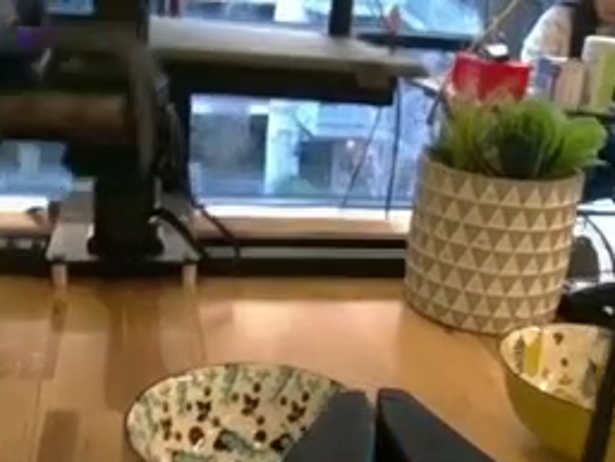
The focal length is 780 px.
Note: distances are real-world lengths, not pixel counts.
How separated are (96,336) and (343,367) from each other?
0.179 m

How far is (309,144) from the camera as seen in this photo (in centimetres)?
347.0

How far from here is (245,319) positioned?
60.7 centimetres

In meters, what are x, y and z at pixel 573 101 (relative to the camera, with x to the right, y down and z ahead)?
(0.802, -0.386, 2.378)

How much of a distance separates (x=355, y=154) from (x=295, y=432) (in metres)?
3.131

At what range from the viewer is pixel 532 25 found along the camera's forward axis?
10.718ft

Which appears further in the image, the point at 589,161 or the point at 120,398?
the point at 589,161

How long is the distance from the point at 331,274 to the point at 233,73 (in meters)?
0.544

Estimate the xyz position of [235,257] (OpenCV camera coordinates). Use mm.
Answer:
(-65, 25, 696)

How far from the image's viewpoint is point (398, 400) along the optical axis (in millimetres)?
99

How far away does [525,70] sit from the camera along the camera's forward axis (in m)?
2.277

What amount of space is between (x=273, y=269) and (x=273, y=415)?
0.304 metres

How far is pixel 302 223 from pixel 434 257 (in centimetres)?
22.9

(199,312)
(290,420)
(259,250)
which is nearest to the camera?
(290,420)

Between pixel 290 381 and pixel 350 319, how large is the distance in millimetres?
217

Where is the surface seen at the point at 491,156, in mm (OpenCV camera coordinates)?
(143, -56, 608)

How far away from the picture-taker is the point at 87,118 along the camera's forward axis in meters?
0.266

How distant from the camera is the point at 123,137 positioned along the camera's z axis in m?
0.270

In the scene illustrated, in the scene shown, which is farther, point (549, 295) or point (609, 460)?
point (549, 295)

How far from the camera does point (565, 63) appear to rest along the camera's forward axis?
2.369 metres

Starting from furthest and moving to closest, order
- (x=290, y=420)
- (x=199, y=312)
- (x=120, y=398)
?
(x=199, y=312) > (x=120, y=398) > (x=290, y=420)

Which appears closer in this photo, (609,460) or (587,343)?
(609,460)

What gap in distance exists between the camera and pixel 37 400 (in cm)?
46.2
